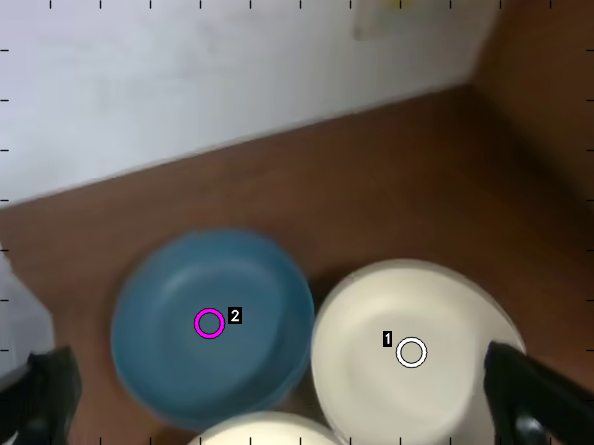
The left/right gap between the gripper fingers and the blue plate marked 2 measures 7 cm left.
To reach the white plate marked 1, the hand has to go right.
